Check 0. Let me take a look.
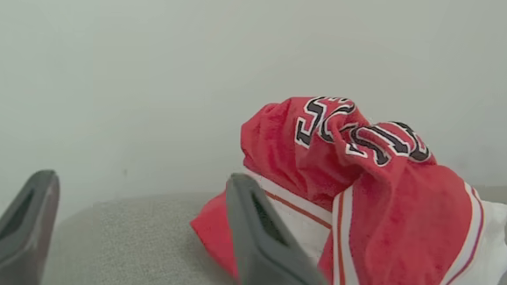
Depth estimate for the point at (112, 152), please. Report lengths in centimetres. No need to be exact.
69
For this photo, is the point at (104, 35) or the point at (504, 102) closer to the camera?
point at (104, 35)
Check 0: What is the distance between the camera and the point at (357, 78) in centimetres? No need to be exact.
84
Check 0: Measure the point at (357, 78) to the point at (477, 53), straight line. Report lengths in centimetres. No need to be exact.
27
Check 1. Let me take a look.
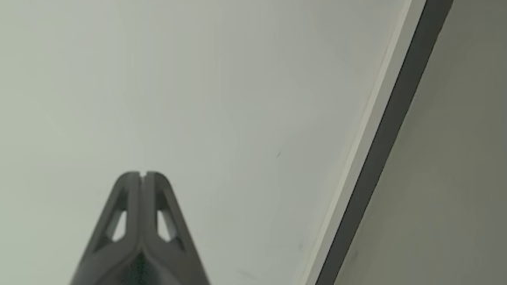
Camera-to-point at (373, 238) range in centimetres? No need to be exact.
86
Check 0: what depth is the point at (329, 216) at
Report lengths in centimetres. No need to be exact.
33
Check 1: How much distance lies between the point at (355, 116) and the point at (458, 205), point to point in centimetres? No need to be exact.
20
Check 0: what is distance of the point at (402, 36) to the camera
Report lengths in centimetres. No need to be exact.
85
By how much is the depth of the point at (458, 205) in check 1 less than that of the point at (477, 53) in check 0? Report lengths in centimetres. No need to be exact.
25
